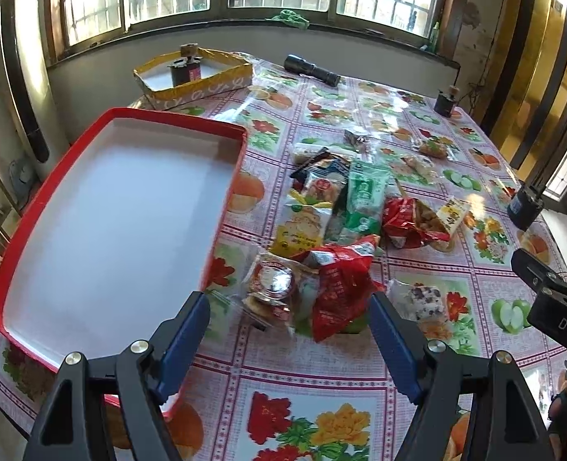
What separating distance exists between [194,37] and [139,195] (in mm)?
1305

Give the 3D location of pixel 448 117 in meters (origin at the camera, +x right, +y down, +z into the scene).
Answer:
(0.454, -0.310, 0.543)

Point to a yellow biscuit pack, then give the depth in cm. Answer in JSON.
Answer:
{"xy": [303, 224], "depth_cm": 23.0}

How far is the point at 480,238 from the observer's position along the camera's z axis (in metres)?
0.27

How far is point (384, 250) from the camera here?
9.78 inches

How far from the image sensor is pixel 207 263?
179mm

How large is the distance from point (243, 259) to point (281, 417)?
0.14 m

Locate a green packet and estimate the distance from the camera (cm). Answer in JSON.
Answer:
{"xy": [363, 199], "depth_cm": 25.3}

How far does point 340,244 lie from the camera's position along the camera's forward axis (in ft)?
0.78

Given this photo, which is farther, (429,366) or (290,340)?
(290,340)

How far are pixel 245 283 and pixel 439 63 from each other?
152.5 centimetres

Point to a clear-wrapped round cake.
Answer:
(270,282)

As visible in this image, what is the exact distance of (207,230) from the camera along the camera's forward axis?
21.8 cm

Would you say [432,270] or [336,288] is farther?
[432,270]

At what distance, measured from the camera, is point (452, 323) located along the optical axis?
0.647ft

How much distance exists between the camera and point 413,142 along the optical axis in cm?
40.6

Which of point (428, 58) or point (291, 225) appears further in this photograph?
point (428, 58)

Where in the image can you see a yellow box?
(194, 79)

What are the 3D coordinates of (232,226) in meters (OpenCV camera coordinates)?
(-0.049, -0.004, 0.243)

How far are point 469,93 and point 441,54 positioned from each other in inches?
11.98

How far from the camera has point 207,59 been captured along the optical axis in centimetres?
49.7

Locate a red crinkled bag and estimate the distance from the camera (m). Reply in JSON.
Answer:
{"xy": [343, 286], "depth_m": 0.172}

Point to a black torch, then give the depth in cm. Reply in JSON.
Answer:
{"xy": [312, 69], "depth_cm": 55.9}
